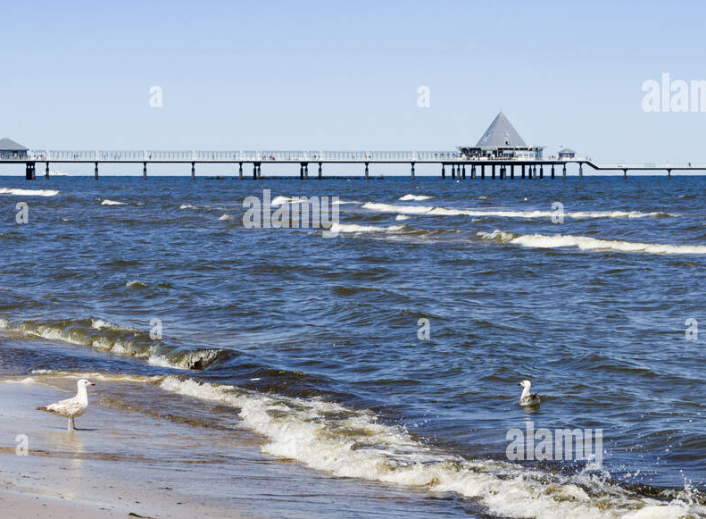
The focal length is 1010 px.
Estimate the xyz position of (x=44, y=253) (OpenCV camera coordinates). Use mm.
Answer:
(-10489, -211, 33857)

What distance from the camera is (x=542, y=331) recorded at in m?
18.0

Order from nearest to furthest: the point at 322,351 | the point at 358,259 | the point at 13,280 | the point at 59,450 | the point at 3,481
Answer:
the point at 3,481 → the point at 59,450 → the point at 322,351 → the point at 13,280 → the point at 358,259

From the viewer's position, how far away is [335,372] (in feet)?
48.1

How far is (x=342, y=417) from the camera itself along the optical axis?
1182 cm

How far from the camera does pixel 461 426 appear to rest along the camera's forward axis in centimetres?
1146

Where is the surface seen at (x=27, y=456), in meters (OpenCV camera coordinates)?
(-3.04, 1.83, 9.29)

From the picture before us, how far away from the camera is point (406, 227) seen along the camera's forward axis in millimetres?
49088

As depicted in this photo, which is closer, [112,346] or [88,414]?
[88,414]

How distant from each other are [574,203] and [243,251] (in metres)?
45.1

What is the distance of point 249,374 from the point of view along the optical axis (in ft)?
47.4

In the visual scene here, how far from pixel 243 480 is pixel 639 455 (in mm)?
4002

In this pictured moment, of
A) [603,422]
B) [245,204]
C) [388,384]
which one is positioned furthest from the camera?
[245,204]

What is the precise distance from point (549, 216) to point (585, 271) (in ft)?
96.2

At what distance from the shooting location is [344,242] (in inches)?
1560

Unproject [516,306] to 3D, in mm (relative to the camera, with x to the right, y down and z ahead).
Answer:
(3424, 995, 21552)

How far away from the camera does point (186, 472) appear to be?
920cm

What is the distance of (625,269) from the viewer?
29279 mm

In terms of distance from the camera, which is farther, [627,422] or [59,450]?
[627,422]

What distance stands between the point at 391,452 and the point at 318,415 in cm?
188

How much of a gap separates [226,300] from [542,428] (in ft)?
39.9

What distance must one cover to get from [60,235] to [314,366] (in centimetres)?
3026

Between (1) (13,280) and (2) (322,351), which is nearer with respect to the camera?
(2) (322,351)
